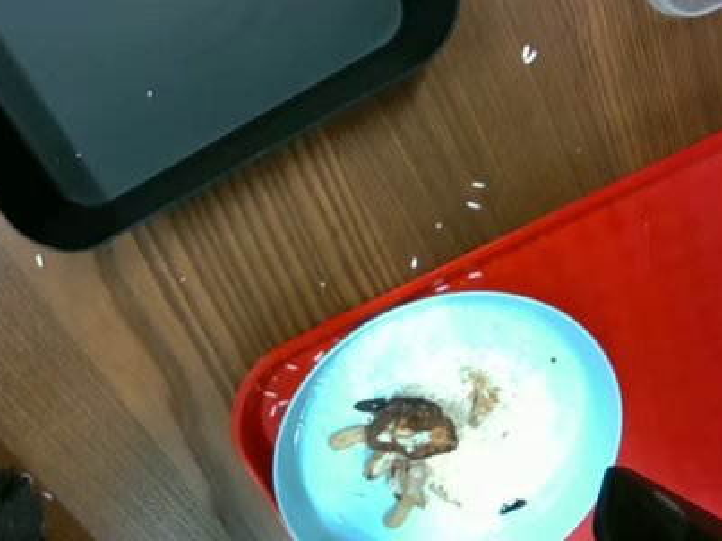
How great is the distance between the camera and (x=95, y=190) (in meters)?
0.247

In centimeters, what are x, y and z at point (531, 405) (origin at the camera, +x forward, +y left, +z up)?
(31.5, -9.0, -7.3)

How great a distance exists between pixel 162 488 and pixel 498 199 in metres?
0.229

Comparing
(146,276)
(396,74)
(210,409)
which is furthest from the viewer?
(210,409)

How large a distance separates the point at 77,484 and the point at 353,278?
0.591 ft

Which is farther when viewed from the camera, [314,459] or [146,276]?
[314,459]

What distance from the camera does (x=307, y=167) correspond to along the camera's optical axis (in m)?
0.265

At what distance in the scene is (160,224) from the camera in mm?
259

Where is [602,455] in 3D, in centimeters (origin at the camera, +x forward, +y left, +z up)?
(32.2, -13.1, -10.1)

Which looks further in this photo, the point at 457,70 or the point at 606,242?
the point at 606,242

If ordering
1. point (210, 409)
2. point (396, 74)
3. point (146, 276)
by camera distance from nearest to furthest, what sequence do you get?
point (396, 74)
point (146, 276)
point (210, 409)

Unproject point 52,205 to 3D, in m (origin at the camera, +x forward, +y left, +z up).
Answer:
(0.236, 0.130, 0.028)

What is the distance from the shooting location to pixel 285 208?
0.269 meters

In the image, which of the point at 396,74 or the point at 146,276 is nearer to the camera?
the point at 396,74

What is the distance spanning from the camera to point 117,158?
24.5 centimetres

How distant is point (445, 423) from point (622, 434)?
12.3cm

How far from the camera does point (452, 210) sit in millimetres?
285

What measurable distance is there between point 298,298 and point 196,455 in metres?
0.102

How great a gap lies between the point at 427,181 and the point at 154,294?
13.9cm

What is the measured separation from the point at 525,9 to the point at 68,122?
8.00 inches

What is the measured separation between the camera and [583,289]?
0.309m

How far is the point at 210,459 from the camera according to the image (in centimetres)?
29.9

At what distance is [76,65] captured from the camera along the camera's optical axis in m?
0.232
